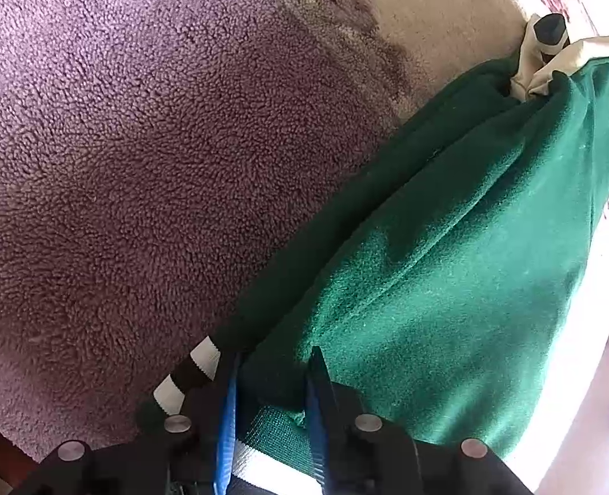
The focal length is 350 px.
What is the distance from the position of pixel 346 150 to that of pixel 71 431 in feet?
0.663

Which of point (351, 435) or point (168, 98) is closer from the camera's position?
point (351, 435)

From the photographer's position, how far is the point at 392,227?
0.147 meters

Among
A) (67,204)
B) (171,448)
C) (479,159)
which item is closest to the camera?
(171,448)

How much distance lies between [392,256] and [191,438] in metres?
0.104

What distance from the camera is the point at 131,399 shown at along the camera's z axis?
5.34 inches

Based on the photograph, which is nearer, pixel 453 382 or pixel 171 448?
pixel 171 448

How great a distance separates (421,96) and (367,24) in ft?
0.195

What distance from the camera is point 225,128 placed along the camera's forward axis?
0.157 metres

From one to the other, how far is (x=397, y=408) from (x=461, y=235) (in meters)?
0.092

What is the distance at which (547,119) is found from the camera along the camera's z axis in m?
0.174

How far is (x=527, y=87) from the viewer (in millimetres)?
228

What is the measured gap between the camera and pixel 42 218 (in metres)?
0.118

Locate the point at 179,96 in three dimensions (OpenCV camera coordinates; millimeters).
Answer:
(-56, -71, 145)

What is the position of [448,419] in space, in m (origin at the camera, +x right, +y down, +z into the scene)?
(0.086, 0.097, 0.174)

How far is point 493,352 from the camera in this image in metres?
0.196

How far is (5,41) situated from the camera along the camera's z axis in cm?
9.9
